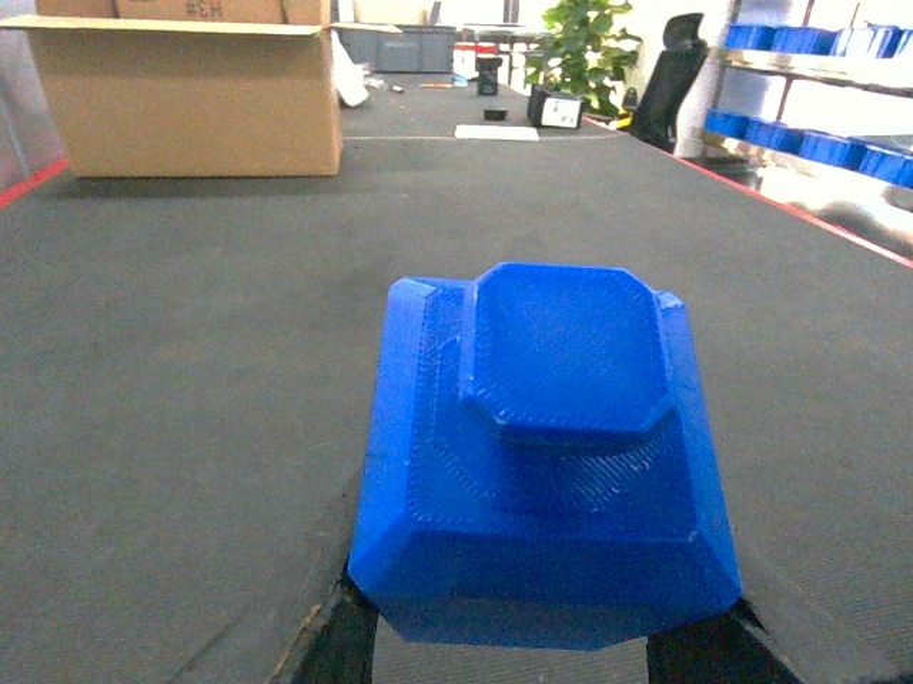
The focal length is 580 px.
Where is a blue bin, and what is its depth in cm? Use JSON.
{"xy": [544, 509], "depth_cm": 6.5}
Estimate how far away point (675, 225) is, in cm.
90.8
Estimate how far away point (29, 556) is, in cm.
33.5
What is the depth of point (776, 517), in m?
0.379
